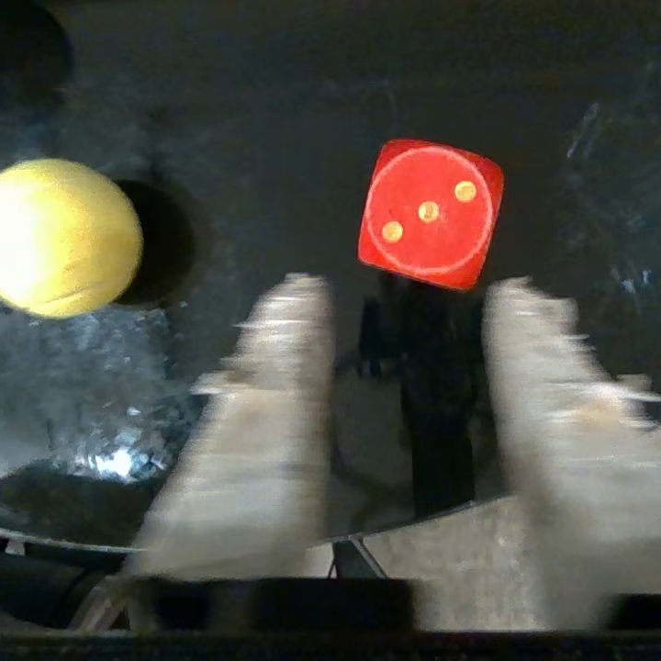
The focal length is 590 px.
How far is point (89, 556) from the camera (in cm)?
30.6
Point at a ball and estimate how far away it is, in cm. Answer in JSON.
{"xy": [54, 237], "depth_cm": 23.2}
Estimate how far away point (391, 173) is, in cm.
23.0
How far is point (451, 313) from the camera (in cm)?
27.1
